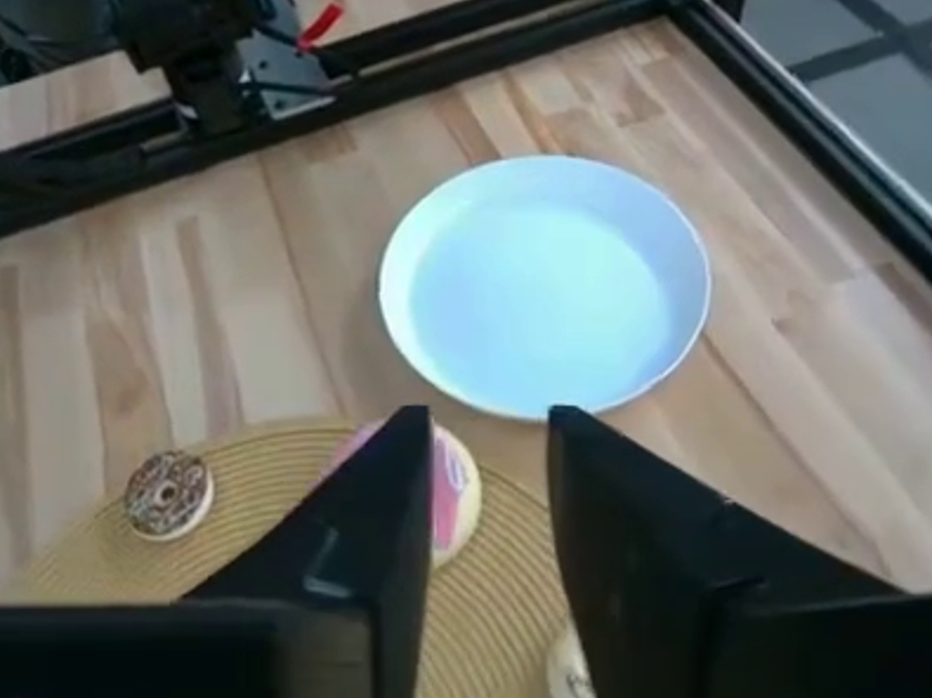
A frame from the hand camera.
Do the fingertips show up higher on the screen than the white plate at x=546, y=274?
No.
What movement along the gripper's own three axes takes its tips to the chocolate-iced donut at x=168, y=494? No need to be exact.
15 centimetres to the left, then 18 centimetres down, then 26 centimetres forward.
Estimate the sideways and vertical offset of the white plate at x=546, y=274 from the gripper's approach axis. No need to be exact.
6 centimetres to the right, then 9 centimetres down.
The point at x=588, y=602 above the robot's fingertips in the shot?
No.
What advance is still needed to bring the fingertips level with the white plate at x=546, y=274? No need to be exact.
37 centimetres.
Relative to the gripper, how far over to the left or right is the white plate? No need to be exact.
6 centimetres to the right.
